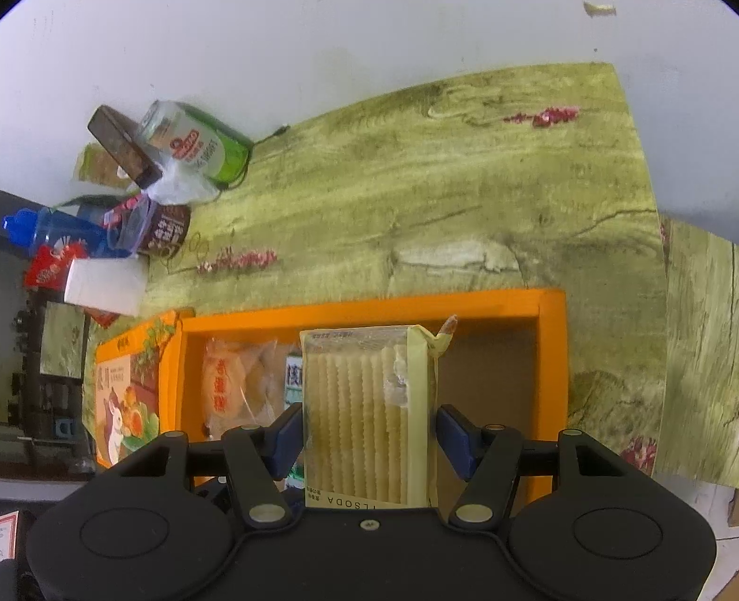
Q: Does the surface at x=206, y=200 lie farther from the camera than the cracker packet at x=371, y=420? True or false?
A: True.
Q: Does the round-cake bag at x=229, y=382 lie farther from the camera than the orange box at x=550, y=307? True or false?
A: True.
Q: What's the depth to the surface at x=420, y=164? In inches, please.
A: ~12.0 in.
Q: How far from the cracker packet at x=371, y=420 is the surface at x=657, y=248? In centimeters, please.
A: ~22.7 cm.
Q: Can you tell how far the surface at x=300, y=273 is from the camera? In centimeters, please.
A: ~35.1 cm.
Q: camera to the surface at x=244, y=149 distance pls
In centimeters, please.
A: ~45.4 cm.
